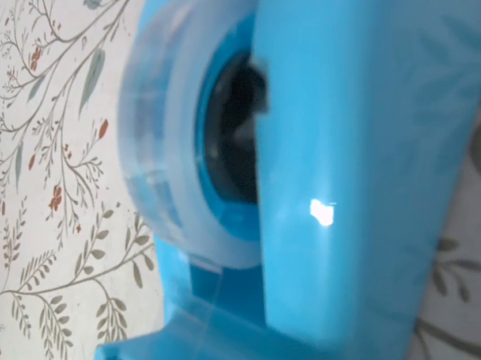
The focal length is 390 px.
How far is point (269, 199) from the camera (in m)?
0.061
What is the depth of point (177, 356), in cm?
7.6
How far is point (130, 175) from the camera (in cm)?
6.5
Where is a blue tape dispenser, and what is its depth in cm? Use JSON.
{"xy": [302, 85], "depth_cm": 5.2}
